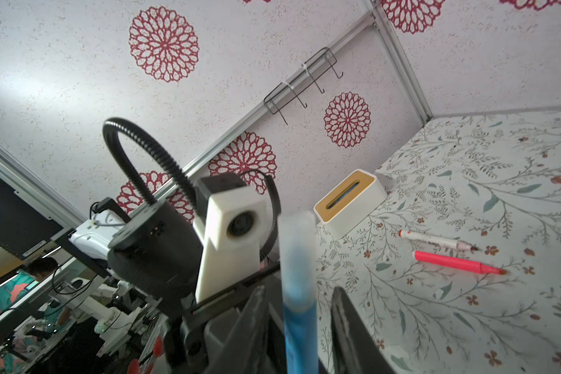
Sharing only one half of the picture, left or right, which half would mostly show the white pen located at (437, 241)? Right.
If the white pen located at (437, 241) must leave the photo by the nearest side, which way does it travel, left or right? Right.
Would the centre of the photo get closer to the red pen located at (459, 263) if the red pen located at (459, 263) were nudged slightly rightward? No.
